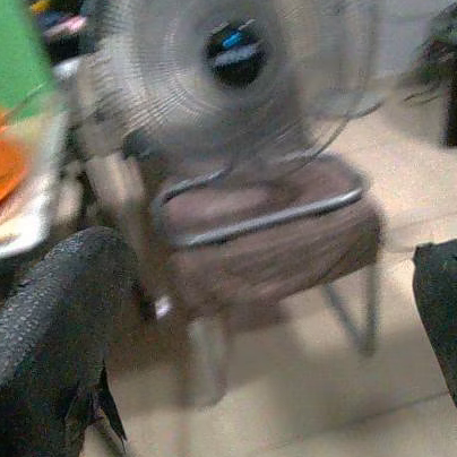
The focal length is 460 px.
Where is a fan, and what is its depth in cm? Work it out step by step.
Pixel: (234, 49)
Opposite edges: (95, 63), (368, 63)
Span in the image = 368 - 95 = 273 px
Actual span ≈ 41.3 cm
Depth = focal length * actual span / span in the image = 460 * 41.3 / 273 = 69.6 cm
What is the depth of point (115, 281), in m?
0.094
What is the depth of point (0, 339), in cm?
6.2
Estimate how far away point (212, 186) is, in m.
0.869
